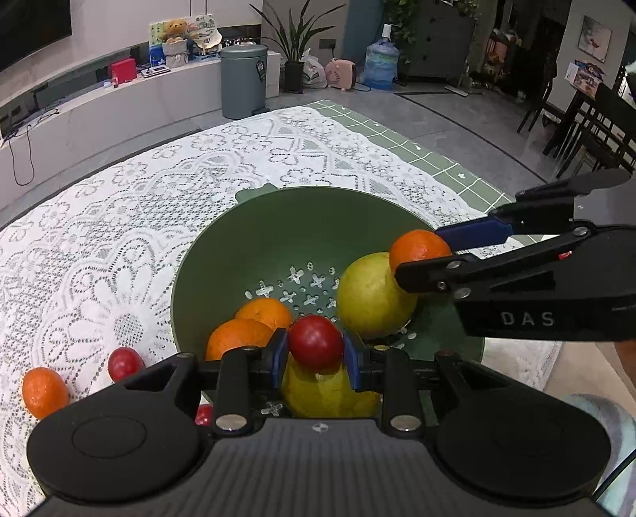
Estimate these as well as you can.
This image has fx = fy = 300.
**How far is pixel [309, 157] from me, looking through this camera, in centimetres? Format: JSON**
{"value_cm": 42.3}

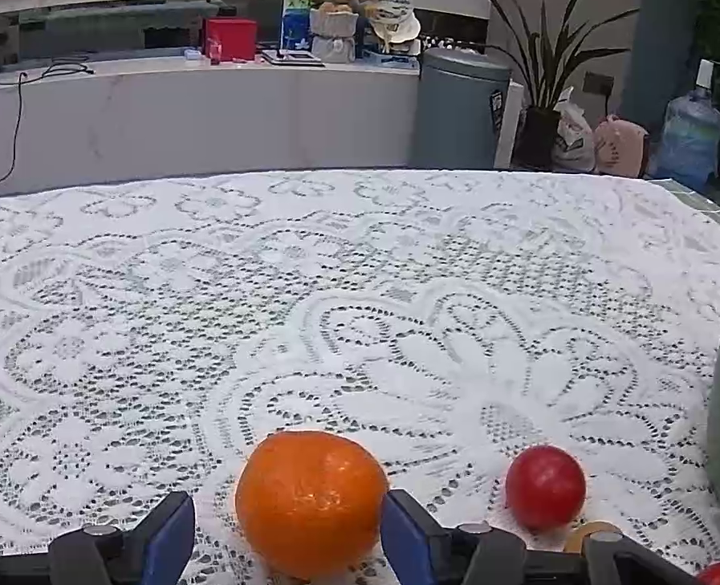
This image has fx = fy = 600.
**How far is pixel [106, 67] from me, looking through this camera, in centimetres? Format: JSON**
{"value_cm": 147.2}

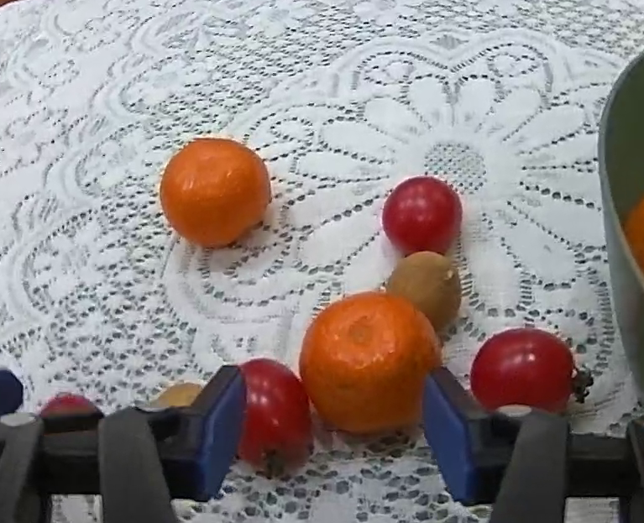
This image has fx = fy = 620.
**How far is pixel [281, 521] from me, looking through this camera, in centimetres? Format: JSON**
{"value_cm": 18.4}

